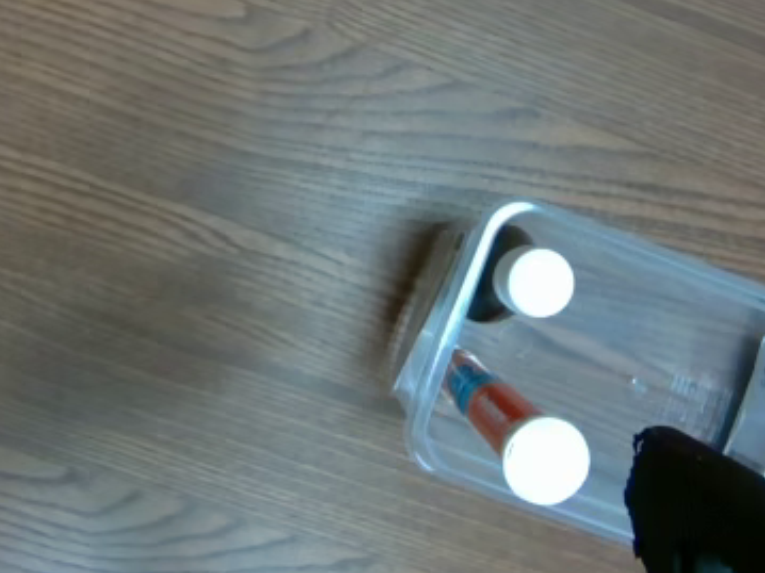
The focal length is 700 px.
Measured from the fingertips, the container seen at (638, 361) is 0.391 m away.
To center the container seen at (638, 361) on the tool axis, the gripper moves 0.208 m right and 0.197 m down.
